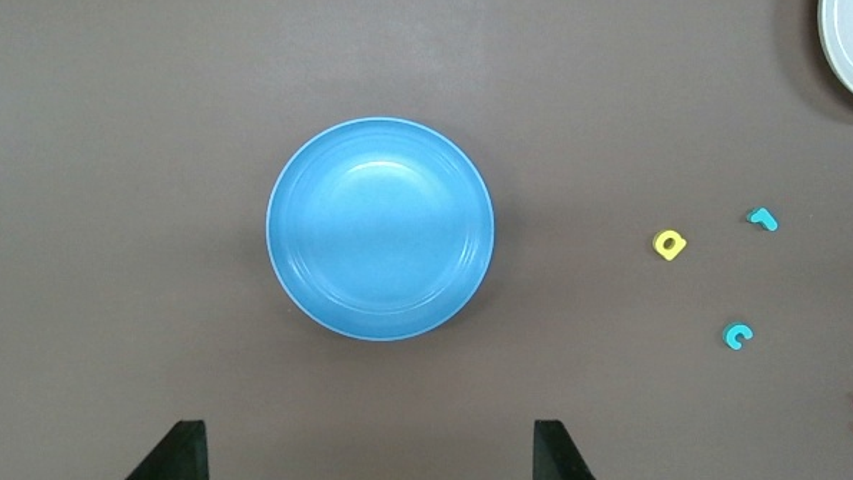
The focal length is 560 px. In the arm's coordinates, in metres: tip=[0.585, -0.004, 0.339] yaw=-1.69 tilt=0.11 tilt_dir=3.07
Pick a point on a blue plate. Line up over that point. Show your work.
Blue plate: pixel (381, 219)
Going straight down, the gripper lands at: (393, 217)
Offset right in the picture ≈ -0.010 m
Offset up in the picture ≈ -0.002 m
Picture right, in the arm's axes = (cos(yaw), sin(yaw)) = (cos(-1.69), sin(-1.69)) = (-0.119, -0.993)
Picture up, in the arm's axes = (-sin(yaw), cos(yaw)) = (0.993, -0.119)
Move = offset right · picture right + offset up · picture up = -0.010 · (-0.119, -0.993) + (-0.002) · (0.993, -0.119) = (-0.001, 0.010) m
Goal = tip + move = (0.585, -0.004) + (-0.001, 0.010) = (0.584, 0.006) m
Distance to move = √((-0.001)² + 0.010²) = 0.010 m
Lined up to begin with (within 0.02 m)? 0.010 < 0.02, so yes
